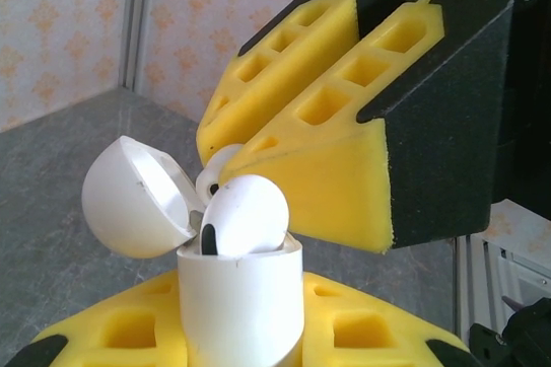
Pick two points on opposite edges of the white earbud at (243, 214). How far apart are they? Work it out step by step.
Real size ≈ 1.5 cm
Edge pixels: (203, 222), (288, 207)
Size in pixels = √((288 - 203)² + (222 - 207)²) = 86 px
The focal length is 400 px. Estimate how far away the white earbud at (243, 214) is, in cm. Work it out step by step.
Depth = focal length × real size / size in pixels = 400 × 1.5 / 86 = 7.0 cm
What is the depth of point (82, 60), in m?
0.758
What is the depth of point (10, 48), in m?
0.610
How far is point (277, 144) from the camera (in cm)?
8.9
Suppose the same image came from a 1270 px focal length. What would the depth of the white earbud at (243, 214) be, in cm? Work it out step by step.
Depth = focal length × real size / size in pixels = 1270 × 1.5 / 86 = 22.2 cm
